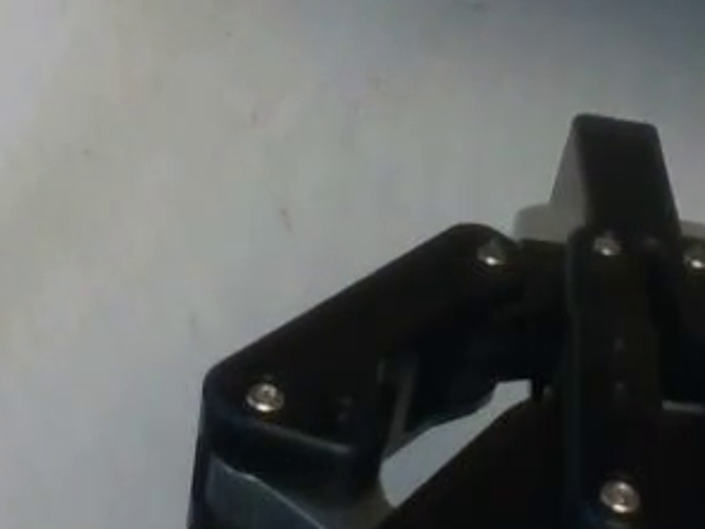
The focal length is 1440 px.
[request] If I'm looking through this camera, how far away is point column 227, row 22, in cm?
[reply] Approximately 38.7 centimeters.
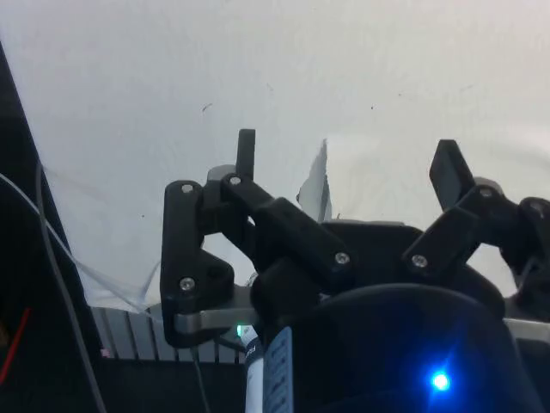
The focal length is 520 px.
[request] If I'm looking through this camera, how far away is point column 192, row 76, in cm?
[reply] Approximately 59.1 centimeters.
